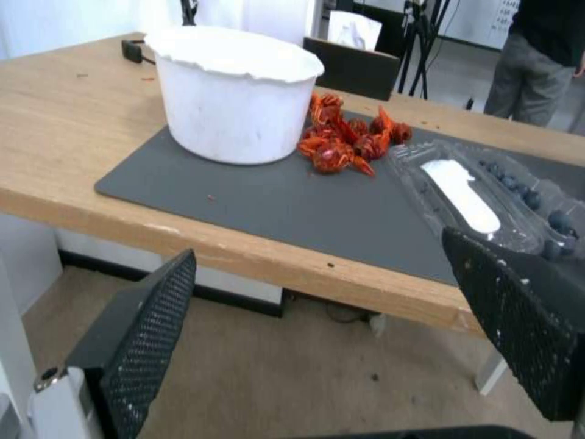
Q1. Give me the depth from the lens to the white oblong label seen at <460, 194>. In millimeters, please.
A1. 349 mm.

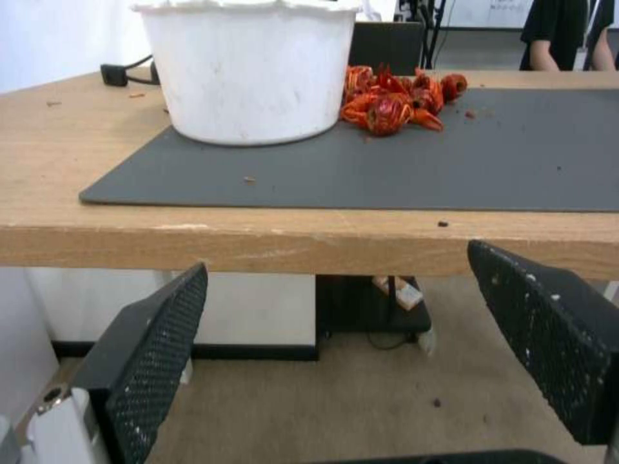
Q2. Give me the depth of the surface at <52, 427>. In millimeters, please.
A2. 61 mm.

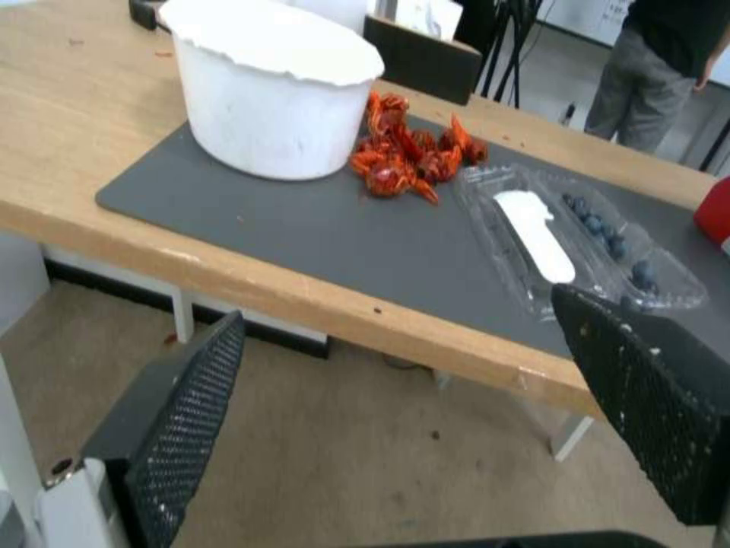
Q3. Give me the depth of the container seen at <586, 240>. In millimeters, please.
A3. 422 mm.

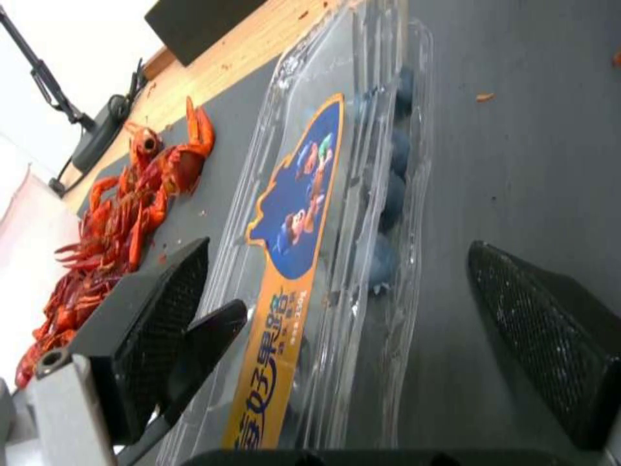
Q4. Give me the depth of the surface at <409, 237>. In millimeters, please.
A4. 144 mm.

